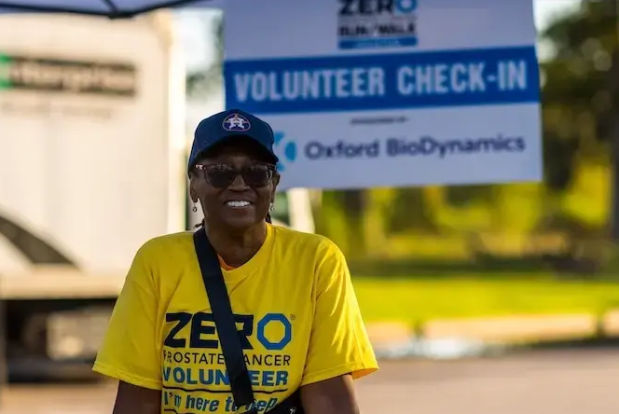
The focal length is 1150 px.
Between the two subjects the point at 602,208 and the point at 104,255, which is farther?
the point at 602,208

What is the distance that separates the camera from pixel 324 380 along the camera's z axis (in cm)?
285

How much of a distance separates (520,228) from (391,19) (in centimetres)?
3959

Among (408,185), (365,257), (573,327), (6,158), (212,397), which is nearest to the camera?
(212,397)

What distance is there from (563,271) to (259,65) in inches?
921

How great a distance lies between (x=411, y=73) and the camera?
5.75 m

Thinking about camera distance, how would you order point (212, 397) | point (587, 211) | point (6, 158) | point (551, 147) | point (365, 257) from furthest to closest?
1. point (587, 211)
2. point (551, 147)
3. point (365, 257)
4. point (6, 158)
5. point (212, 397)

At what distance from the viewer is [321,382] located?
2.85 m

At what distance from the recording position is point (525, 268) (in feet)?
96.7

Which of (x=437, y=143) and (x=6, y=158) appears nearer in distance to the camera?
(x=437, y=143)

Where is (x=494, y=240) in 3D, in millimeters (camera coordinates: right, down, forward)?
(6480, 1159, 40414)

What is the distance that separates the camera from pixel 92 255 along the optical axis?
12.1 metres

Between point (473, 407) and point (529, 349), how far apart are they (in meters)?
5.78

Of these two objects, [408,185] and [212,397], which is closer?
[212,397]

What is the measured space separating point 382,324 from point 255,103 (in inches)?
512

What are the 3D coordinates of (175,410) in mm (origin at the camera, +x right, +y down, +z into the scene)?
(-334, 509, 2876)

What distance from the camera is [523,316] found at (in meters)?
19.8

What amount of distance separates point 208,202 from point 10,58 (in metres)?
9.80

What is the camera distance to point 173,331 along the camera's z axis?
2.86 m

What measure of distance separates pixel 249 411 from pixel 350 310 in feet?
1.20

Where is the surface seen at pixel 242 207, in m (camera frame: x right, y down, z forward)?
(-0.17, 0.00, 2.90)

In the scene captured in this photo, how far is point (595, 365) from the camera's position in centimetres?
1471

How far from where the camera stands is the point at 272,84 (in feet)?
19.2
